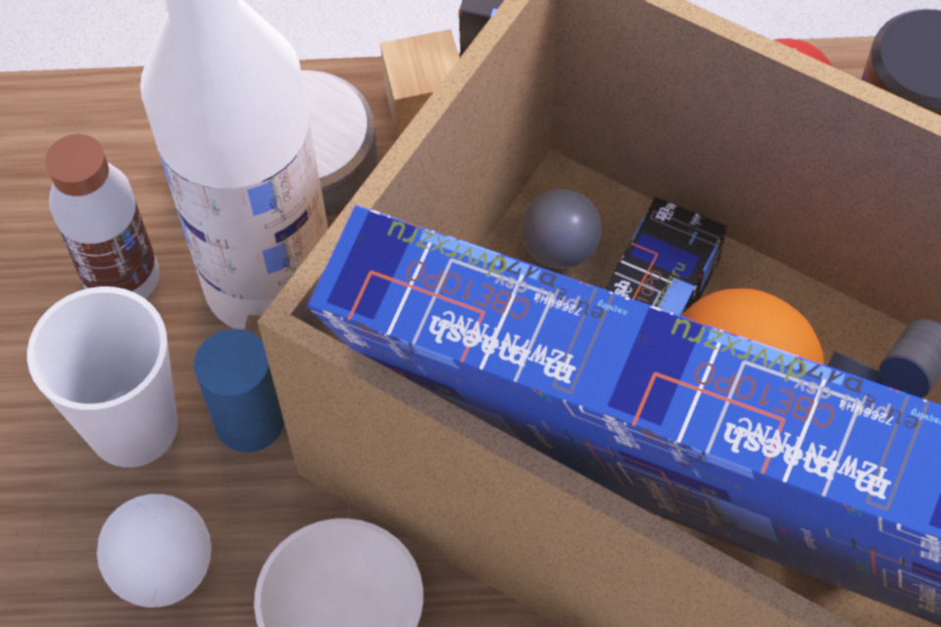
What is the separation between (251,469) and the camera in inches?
35.36

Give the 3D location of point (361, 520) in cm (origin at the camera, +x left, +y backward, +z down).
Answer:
(5.6, -85.6, 10.6)

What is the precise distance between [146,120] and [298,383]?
0.297m

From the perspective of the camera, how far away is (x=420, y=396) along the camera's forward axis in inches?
28.67

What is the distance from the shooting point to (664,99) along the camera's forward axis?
88.9cm

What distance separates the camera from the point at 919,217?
2.780ft

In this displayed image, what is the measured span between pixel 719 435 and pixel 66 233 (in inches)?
16.16

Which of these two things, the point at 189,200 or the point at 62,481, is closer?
the point at 189,200

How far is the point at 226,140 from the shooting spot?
774 mm

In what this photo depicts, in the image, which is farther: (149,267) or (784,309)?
(149,267)

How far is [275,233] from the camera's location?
852 mm

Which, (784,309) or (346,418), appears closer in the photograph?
(346,418)

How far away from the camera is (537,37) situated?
0.873 metres

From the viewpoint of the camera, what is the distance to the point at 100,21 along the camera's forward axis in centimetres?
183.5

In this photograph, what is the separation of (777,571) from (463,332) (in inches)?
11.16

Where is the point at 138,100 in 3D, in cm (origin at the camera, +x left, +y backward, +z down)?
(20.2, -101.8, -13.0)

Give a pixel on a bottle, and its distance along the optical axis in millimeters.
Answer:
(99, 217), 871 millimeters

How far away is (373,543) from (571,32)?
0.945ft
